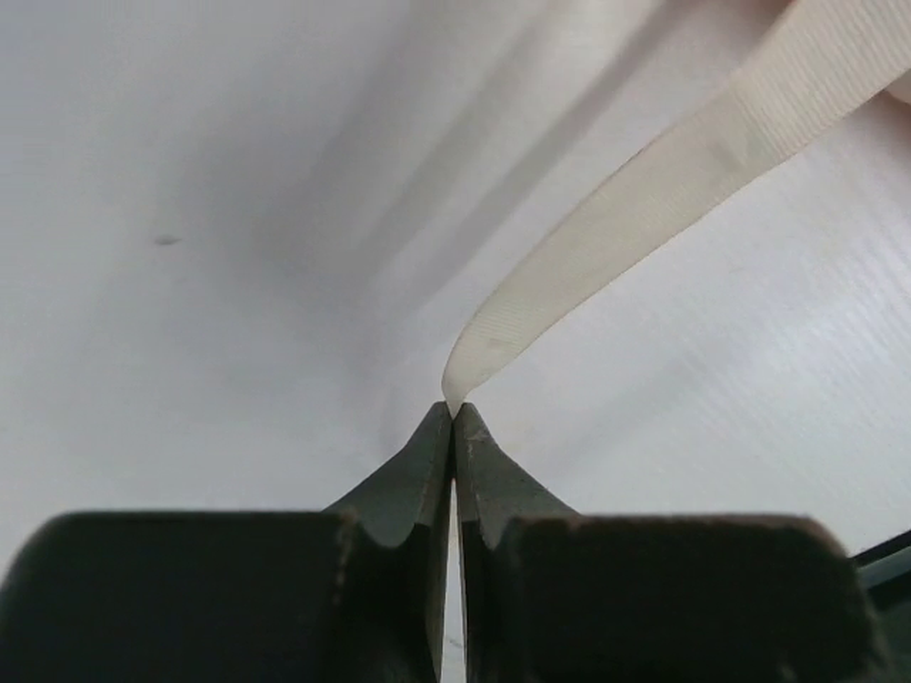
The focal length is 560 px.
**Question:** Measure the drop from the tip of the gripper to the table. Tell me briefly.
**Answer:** The tool tip's height over the table is 3.6cm.

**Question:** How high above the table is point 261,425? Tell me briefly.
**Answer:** Relative to the table, the height of point 261,425 is 0.0cm.

